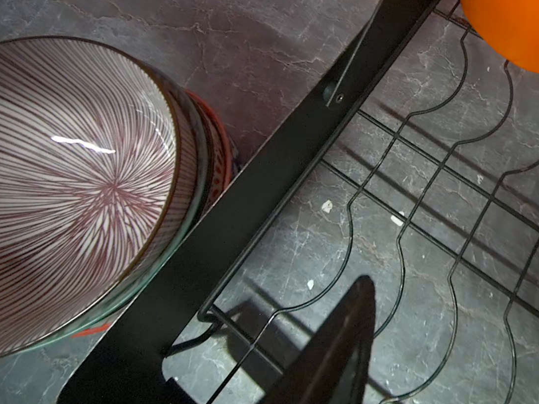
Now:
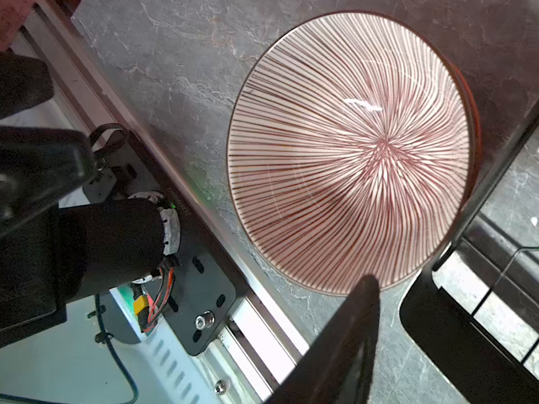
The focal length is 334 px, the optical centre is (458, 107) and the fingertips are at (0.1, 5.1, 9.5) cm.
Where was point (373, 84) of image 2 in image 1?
[105, 123]
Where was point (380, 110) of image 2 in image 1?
[111, 151]
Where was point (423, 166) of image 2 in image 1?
[156, 208]
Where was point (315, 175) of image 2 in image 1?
out of view
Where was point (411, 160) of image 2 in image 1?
[143, 204]
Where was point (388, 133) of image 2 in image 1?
[119, 176]
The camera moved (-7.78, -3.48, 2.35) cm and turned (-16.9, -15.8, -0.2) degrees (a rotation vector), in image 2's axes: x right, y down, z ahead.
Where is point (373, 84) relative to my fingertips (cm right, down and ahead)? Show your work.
Match in image 1: (105, 123)
Lens distortion: small
Without the rotation = (105, 123) rotated by (16.9, 15.8, 0.2) degrees = (253, 28)
Parallax in x = 253 - 373 = -120 px
Pixels from centre = 253 - 458 = -205 px
Depth = (focal length × move right - pixels from centre × move ahead) / parallax = (334 × (-7.78) - (-205) × 2.35) / (-120) = (-2598.52 - (-481.75)) / (-120) = -2116.77 / (-120) = 17.6 cm
Right of the camera = (x - centre x) × depth / focal length = (373 - 458) × 17.6 / 334 = -4.5 cm
Down from the camera = (y - centre y) × depth / focal length = (84 - 107) × 17.6 / 334 = -1.2 cm
Offset = (right, down, depth) - fingertips = (-4.5, -1.2, 17.6) - (0.1, 5.1, 9.5) = (-4.6, -6.3, 8.1) cm
Would the fingertips close on that exact spot? no
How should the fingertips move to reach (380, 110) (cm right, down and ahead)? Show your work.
Match in image 1: (111, 151)
Lens distortion: small
Without the rotation = (111, 151) rotated by (16.9, 15.8, 0.2) degrees = (262, 51)
Parallax in x = 262 - 380 = -118 px
Pixels from centre = 262 - 458 = -196 px
Depth = (focal length × move right - pixels from centre × move ahead) / parallax = (334 × (-7.78) - (-196) × 2.35) / (-118) = (-2598.52 - (-460.6)) / (-118) = -2137.92 / (-118) = 18.1 cm
Right of the camera = (x - centre x) × depth / focal length = (380 - 458) × 18.1 / 334 = -4.2 cm
Down from the camera = (y - centre y) × depth / focal length = (110 - 107) × 18.1 / 334 = 0.2 cm
Offset = (right, down, depth) - fingertips = (-4.2, 0.2, 18.1) - (0.1, 5.1, 9.5) = (-4.3, -4.9, 8.6) cm
Would the fingertips close on that exact spot? no
